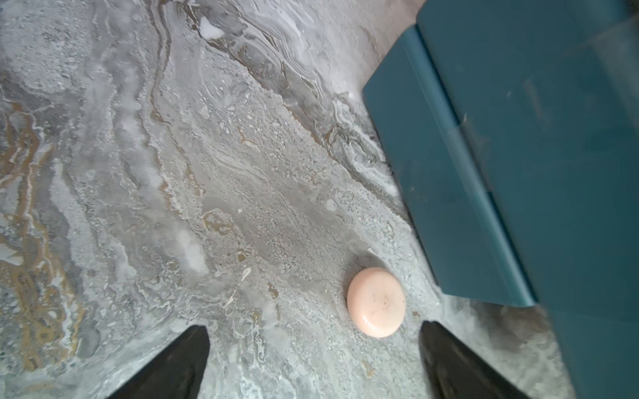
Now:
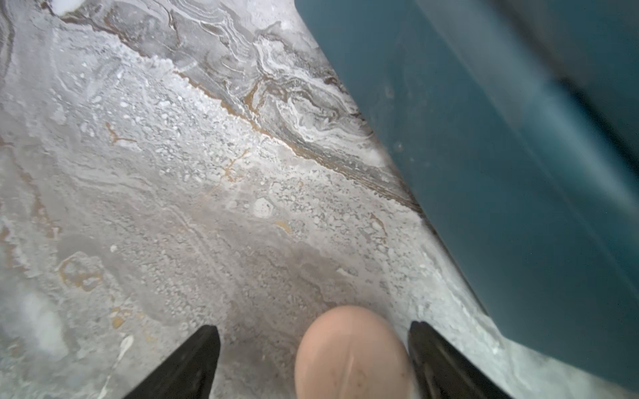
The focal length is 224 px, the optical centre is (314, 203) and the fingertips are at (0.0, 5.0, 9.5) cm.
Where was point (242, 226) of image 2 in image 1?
[319, 214]
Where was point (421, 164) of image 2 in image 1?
[423, 200]
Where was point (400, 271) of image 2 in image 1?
[398, 255]
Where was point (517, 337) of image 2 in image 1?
[453, 292]
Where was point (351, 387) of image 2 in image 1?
[381, 303]
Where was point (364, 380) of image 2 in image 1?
[387, 301]
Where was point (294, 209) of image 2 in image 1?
[348, 210]
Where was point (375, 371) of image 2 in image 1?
[391, 297]
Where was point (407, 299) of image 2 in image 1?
[400, 270]
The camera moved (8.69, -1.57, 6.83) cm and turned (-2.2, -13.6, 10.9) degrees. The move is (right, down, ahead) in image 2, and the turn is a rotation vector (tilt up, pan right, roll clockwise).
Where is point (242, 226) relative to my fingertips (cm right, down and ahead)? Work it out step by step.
Match in image 1: (319, 214)
Lens distortion: small
With the camera's turn undone = (319, 214) rotated by (2.2, 13.6, -10.9) degrees = (374, 199)
Parallax in x = 374 - 242 = 132 px
Pixels from centre = 374 - 314 = 60 px
Depth = (focal length · move right - pixels from centre · move ahead) / parallax = (224 · 8.69 - 60 · 6.83) / 132 = (1946.56 - 409.8) / 132 = 1536.76 / 132 = 11.6 cm
Right of the camera = (x - centre x) · depth / focal length = (242 - 314) · 11.6 / 224 = -3.7 cm
Down from the camera = (y - centre y) · depth / focal length = (226 - 203) · 11.6 / 224 = 1.2 cm
From the fingertips = (right, down, depth) - fingertips = (-3.7, 1.2, 11.6) - (0.0, 5.0, 9.5) = (-3.7, -3.8, 2.1) cm
Between the fingers? no
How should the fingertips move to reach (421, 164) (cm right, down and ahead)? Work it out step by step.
Match in image 1: (423, 200)
Lens distortion: small
With the camera's turn undone = (423, 200) rotated by (2.2, 13.6, -10.9) degrees = (495, 161)
Parallax in x = 495 - 421 = 74 px
Pixels from centre = 495 - 314 = 181 px
Depth = (focal length · move right - pixels from centre · move ahead) / parallax = (224 · 8.69 - 181 · 6.83) / 74 = (1946.56 - 1236.23) / 74 = 710.33 / 74 = 9.6 cm
Right of the camera = (x - centre x) · depth / focal length = (421 - 314) · 9.6 / 224 = 4.6 cm
Down from the camera = (y - centre y) · depth / focal length = (164 - 203) · 9.6 / 224 = -1.7 cm
From the fingertips = (right, down, depth) - fingertips = (4.6, -1.7, 9.6) - (0.0, 5.0, 9.5) = (4.6, -6.7, 0.1) cm
Between the fingers? no
